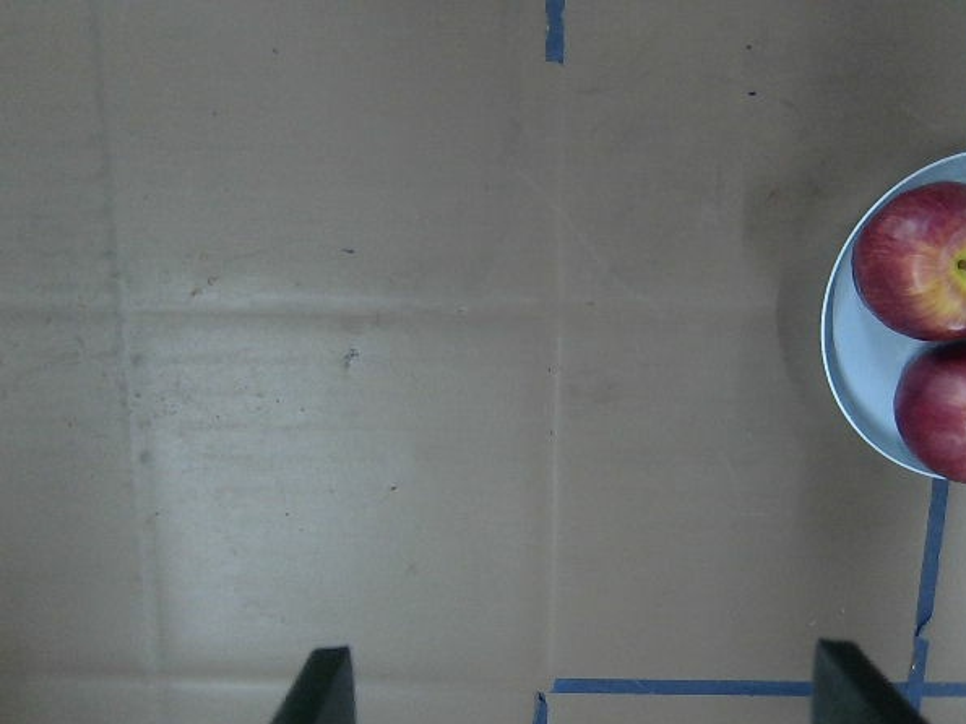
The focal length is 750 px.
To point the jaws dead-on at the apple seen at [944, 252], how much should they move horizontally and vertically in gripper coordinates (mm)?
Aligning the claw with the apple seen at [944, 252] in the gripper frame takes 187 millimetres to the right and 105 millimetres up.
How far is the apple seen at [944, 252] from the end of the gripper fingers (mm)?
296 millimetres in a straight line.
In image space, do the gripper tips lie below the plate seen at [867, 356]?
Yes.
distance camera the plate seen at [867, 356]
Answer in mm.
Roughly 427 millimetres from the viewpoint.
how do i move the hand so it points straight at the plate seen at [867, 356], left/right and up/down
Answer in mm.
183 millimetres to the right and 52 millimetres up to line up with the plate seen at [867, 356].
